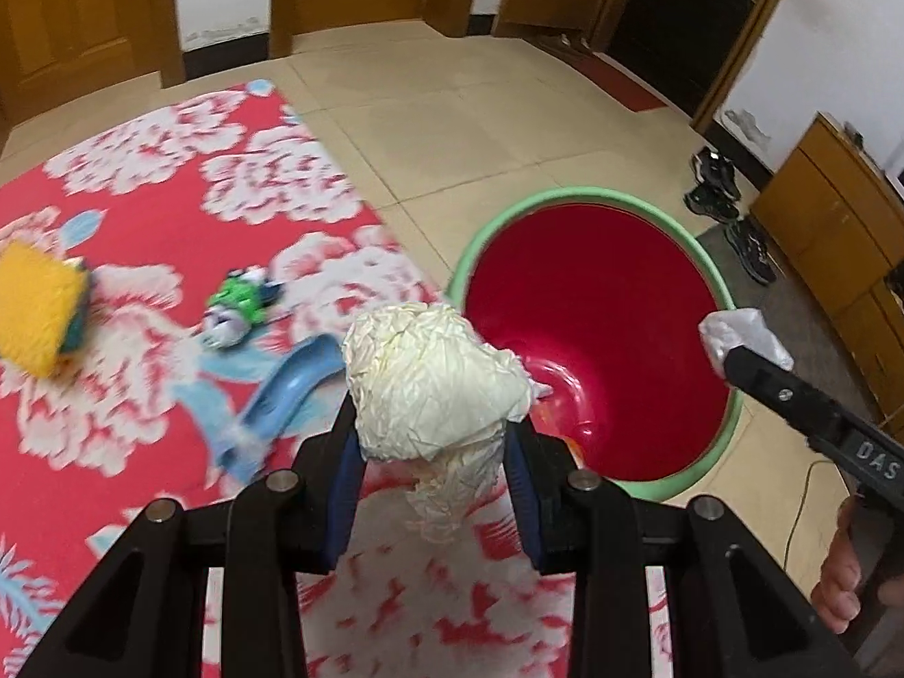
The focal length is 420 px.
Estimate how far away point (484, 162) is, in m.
1.23
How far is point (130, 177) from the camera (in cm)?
23.4
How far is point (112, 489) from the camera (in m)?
0.13
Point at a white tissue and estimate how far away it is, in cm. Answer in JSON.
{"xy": [435, 395], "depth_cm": 9.1}
